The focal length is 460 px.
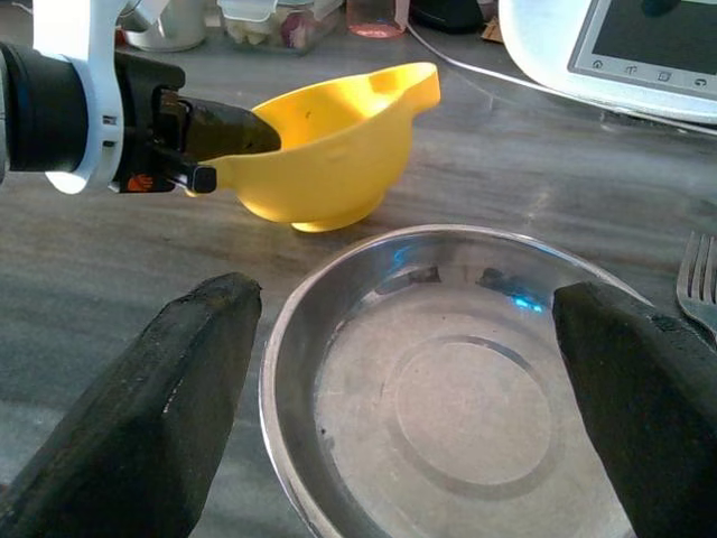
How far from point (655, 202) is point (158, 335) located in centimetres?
33.1

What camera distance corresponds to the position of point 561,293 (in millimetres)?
98

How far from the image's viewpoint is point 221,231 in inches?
10.21

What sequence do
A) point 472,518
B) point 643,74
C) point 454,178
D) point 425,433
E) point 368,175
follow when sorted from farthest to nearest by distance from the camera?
point 643,74
point 454,178
point 368,175
point 425,433
point 472,518

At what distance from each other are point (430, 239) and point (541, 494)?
0.111 meters

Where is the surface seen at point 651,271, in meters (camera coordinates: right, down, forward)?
(0.161, 0.005, 0.249)

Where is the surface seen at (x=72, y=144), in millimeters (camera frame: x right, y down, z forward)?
(-109, -45, 173)

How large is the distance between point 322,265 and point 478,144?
0.698 ft

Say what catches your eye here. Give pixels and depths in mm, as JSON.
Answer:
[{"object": "fork", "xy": [700, 280], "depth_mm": 242}, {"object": "steel plate", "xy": [448, 380], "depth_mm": 189}]

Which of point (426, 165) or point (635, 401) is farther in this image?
point (426, 165)

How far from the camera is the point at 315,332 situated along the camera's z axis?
18.7cm

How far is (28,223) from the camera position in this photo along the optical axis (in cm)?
25.8

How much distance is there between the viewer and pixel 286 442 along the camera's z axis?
142 mm

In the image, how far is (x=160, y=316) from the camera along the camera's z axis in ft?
0.247

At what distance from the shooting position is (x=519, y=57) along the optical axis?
397mm

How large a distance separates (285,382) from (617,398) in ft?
0.370

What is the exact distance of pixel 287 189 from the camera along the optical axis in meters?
0.208
